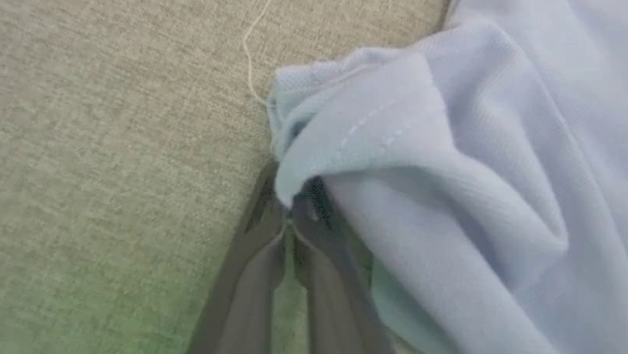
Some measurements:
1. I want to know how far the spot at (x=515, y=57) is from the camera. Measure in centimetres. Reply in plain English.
Close to 11.6 cm.
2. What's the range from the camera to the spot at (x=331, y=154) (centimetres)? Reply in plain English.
Close to 8.2 cm.
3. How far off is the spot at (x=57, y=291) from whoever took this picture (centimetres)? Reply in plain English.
Its depth is about 8.1 cm.
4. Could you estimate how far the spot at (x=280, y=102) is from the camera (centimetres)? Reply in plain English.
The camera is 10.3 cm from the spot at (x=280, y=102).
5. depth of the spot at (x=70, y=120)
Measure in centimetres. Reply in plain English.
8.7 cm, roughly.
